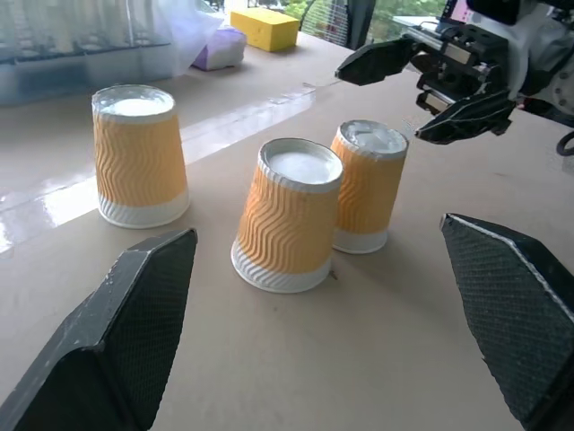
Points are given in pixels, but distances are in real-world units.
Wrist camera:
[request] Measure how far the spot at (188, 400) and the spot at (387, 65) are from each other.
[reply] About 10.8 inches.
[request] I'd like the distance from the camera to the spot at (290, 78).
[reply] 22.3 inches or so.
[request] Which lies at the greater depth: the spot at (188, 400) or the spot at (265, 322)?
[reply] The spot at (265, 322).
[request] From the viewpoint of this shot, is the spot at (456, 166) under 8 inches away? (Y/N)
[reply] N
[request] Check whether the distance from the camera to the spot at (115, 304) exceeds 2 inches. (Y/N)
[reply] Y
